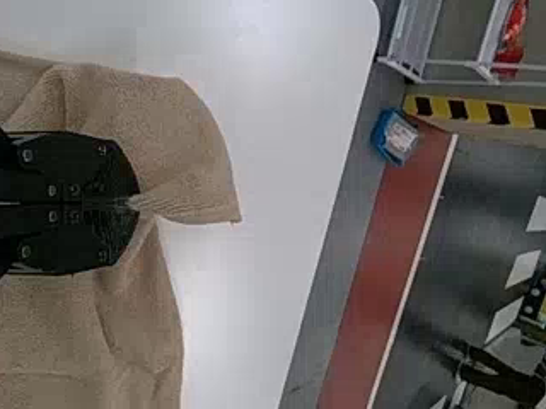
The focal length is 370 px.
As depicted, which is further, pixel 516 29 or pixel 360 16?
pixel 516 29

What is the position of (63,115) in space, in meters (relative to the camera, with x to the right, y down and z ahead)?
(-0.150, -0.065, 0.260)

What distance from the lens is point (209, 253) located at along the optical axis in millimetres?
405

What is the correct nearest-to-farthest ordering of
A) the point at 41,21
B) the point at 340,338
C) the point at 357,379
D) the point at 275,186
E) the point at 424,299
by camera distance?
the point at 41,21
the point at 275,186
the point at 340,338
the point at 357,379
the point at 424,299

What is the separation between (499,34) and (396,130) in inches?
23.84

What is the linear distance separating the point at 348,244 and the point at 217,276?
1.824 metres

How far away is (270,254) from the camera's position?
0.472 m

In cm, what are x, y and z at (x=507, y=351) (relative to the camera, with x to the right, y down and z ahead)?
(454.5, 286.5, 723.8)

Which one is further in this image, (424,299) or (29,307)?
(424,299)

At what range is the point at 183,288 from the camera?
396mm

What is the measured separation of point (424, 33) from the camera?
6.374ft

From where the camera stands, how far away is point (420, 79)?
203.2cm

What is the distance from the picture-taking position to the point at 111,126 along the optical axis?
263mm

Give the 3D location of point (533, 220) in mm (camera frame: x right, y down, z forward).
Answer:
(4049, 252, 5821)

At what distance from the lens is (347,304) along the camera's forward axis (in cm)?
235.9

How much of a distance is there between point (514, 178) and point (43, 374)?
5100 millimetres

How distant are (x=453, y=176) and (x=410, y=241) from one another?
700 millimetres

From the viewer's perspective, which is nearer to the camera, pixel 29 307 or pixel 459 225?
pixel 29 307

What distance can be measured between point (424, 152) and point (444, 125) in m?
0.251

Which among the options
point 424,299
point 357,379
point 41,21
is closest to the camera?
point 41,21

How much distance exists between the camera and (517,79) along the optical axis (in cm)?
171.5

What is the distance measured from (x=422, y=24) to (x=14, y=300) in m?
2.154

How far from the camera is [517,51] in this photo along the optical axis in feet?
5.419
